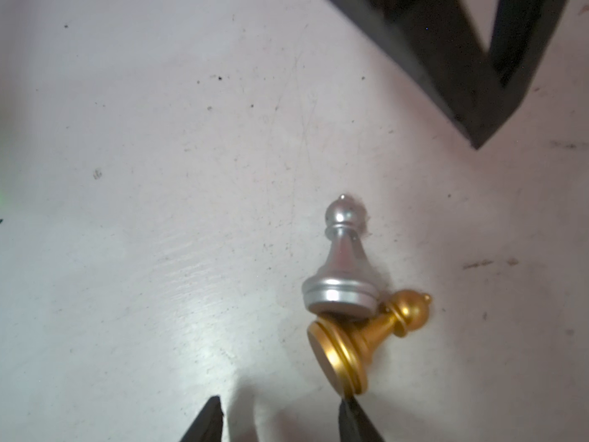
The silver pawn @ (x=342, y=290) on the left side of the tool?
No

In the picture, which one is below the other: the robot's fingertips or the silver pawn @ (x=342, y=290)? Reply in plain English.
In the picture, the robot's fingertips are below the silver pawn @ (x=342, y=290).

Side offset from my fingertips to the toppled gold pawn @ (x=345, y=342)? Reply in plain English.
The TCP must translate sideways to align with the toppled gold pawn @ (x=345, y=342), by 1.9 centimetres right.

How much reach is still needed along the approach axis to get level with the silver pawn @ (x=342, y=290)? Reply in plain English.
For the fingertips to be even with the silver pawn @ (x=342, y=290), the arm must advance 1.3 centimetres.

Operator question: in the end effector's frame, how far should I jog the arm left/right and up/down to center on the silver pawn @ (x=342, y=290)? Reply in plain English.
The alignment correction needed for the silver pawn @ (x=342, y=290) in the gripper's own frame is 1.9 centimetres right and 3.6 centimetres up.

